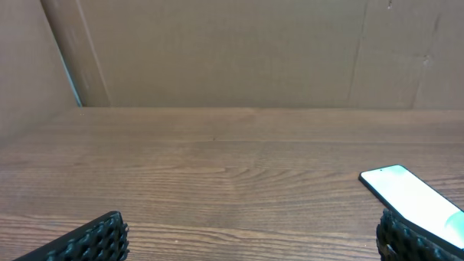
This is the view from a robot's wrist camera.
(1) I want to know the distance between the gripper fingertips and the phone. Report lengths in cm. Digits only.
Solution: 31.8
